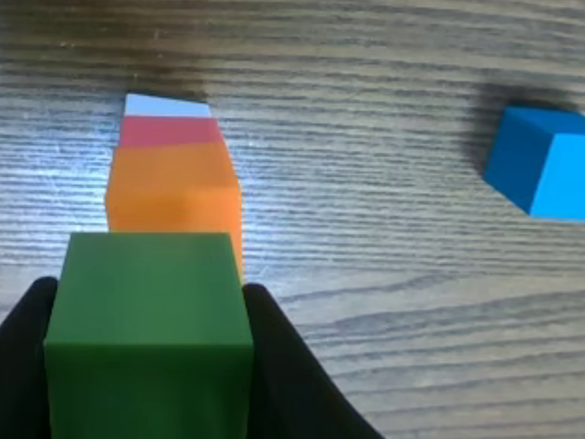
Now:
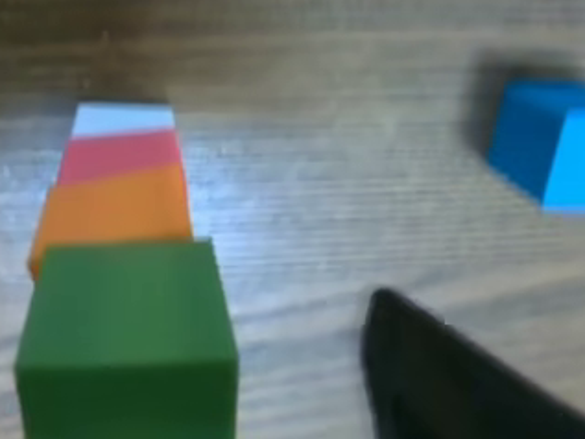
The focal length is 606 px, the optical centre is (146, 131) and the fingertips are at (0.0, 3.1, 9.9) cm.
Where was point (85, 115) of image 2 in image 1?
[134, 102]
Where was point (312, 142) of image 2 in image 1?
[329, 145]
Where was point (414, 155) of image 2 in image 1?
[418, 166]
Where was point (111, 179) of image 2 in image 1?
[165, 149]
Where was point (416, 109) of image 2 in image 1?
[423, 124]
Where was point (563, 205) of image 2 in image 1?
[549, 217]
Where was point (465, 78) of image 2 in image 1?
[469, 100]
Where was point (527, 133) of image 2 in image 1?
[520, 150]
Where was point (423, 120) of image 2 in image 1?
[429, 135]
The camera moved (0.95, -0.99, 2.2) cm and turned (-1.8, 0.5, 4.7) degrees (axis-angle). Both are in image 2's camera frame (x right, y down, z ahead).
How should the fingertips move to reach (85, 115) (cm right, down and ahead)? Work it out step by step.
Match in image 1: (134, 102)
Lens distortion: small
Without the rotation = (134, 102) rotated by (1.8, -0.5, -4.7) degrees = (126, 84)
Disparity in x = 126 − 85 = 41 px
Pixels from centre = 126 − 146 = -20 px
Depth = (focal length × move right − pixels from centre × move ahead) ÷ disparity = (606 × 0.95 − (-20) × 2.2) ÷ 41 = (575.7 − (-44)) ÷ 41 = 619.7 ÷ 41 = 15.1 cm
Right of the camera = (x − centre x) × depth ÷ focal length = (85 − 146) × 15.1 ÷ 606 = -1.5 cm
Down from the camera = (y − centre y) × depth ÷ focal length = (115 − 131) × 15.1 ÷ 606 = -0.4 cm
From the fingertips = (right, down, depth) − fingertips = (-1.5, -0.4, 15.1) − (0.0, 3.1, 9.9) = (-1.5, -3.5, 5.2) cm
Between the fingers? no
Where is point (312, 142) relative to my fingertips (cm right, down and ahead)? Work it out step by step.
Match in image 1: (329, 145)
Lens distortion: small
Without the rotation = (329, 145) rotated by (1.8, -0.5, -4.7) degrees = (323, 111)
Disparity in y = 111 − 142 = -31 px
Pixels from centre = 111 − 131 = -20 px
Depth = (focal length × move down − pixels from centre × move ahead) ÷ disparity = (606 × (-0.99) − (-20) × 2.2) ÷ (-31) = (-599.94 − (-44)) ÷ (-31) = -555.94 ÷ (-31) = 17.9 cm
Right of the camera = (x − centre x) × depth ÷ focal length = (312 − 146) × 17.9 ÷ 606 = 4.9 cm
Down from the camera = (y − centre y) × depth ÷ focal length = (142 − 131) × 17.9 ÷ 606 = 0.3 cm
From the fingertips = (right, down, depth) − fingertips = (4.9, 0.3, 17.9) − (0.0, 3.1, 9.9) = (4.9, -2.8, 8.0) cm
Between the fingers? no
